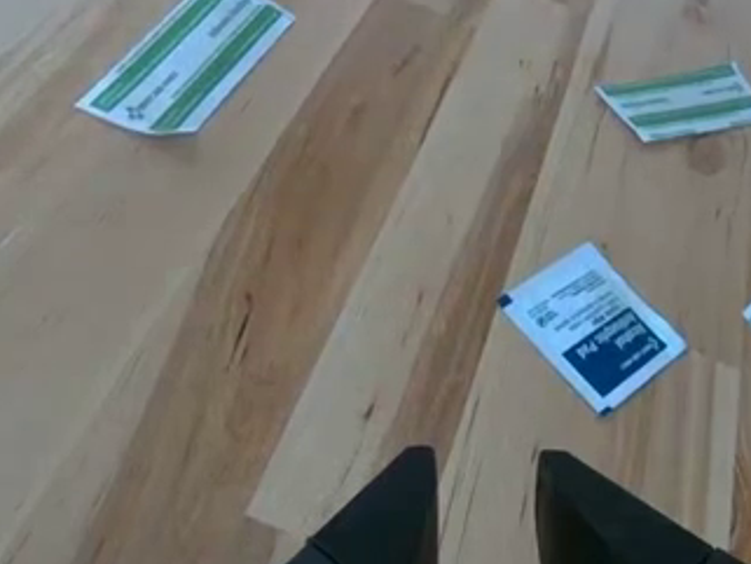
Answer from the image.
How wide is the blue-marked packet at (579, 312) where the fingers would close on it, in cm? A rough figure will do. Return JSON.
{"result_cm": 5}
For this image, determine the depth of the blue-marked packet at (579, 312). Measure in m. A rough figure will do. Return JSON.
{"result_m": 0.25}
